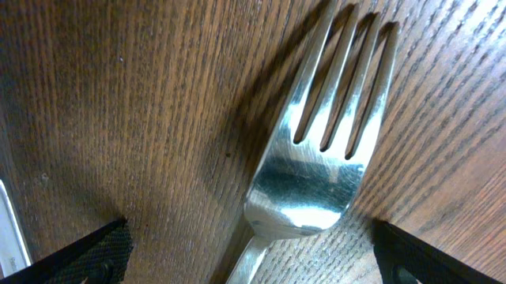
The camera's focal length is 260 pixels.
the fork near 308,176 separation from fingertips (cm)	4.3
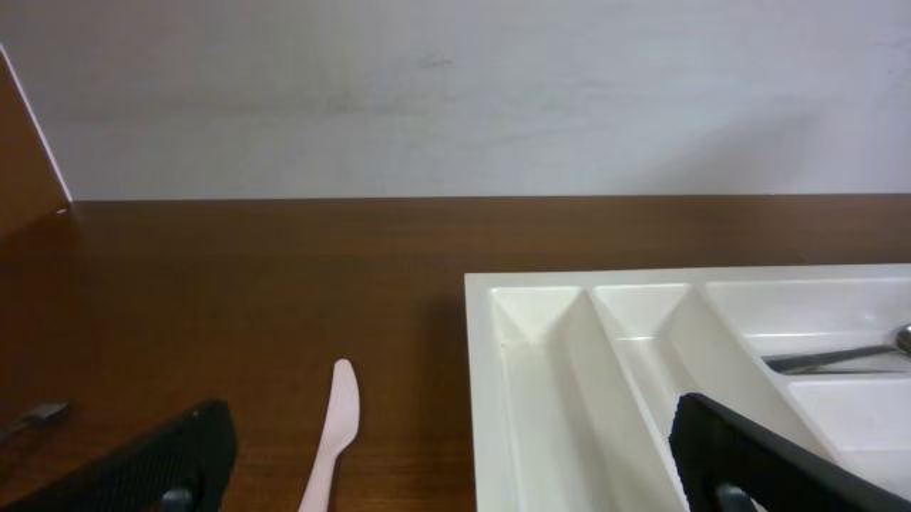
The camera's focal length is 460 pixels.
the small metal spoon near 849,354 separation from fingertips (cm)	39.8
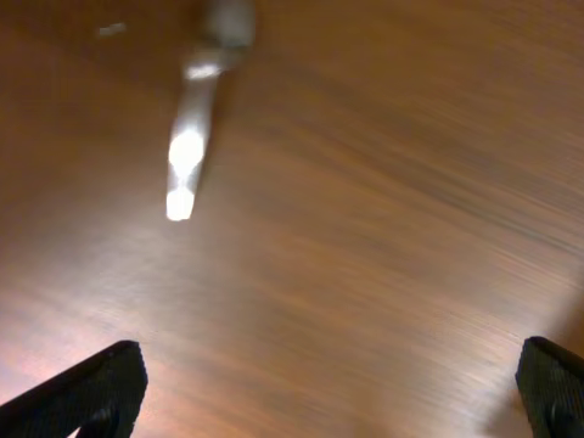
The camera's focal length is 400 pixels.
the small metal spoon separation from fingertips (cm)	18.7
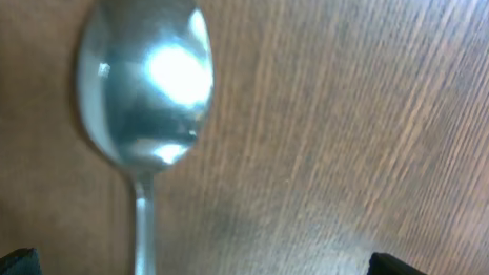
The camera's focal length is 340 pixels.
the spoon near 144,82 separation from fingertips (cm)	6.1
